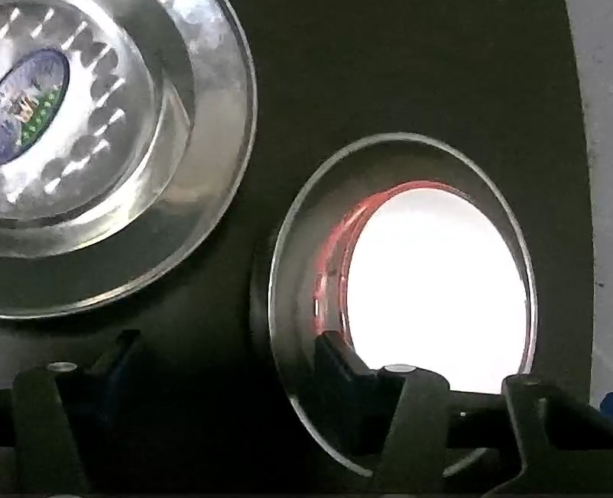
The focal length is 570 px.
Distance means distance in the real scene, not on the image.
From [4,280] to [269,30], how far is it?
0.162 m

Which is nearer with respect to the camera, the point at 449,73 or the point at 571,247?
the point at 449,73

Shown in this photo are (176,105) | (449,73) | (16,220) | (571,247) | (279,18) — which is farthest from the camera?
(571,247)

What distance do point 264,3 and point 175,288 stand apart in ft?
0.451

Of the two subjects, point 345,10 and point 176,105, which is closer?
point 176,105

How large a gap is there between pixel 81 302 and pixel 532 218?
0.262 metres

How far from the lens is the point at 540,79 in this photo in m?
0.352

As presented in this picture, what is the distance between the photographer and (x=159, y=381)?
198mm

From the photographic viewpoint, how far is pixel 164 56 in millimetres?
198

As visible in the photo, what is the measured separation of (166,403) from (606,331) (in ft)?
0.944

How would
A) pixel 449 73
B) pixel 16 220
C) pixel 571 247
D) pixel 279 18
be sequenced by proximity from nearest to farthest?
pixel 16 220 → pixel 279 18 → pixel 449 73 → pixel 571 247

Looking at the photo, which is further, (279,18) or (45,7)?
(279,18)

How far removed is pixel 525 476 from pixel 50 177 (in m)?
0.171

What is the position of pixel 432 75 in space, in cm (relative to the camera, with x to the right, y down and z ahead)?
(7.0, -9.3, 29.5)

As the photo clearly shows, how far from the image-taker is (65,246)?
0.169 metres

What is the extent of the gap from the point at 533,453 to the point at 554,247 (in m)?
0.285

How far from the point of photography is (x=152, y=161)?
0.627ft

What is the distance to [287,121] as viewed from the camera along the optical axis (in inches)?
9.53

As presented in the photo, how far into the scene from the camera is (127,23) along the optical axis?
0.643ft

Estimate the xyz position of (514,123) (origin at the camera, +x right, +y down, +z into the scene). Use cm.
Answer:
(12.8, -7.4, 32.6)

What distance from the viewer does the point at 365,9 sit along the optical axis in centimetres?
27.8

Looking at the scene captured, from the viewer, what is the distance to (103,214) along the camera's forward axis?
0.180 meters

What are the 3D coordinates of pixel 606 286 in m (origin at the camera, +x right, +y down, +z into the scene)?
(0.203, 0.028, 0.346)
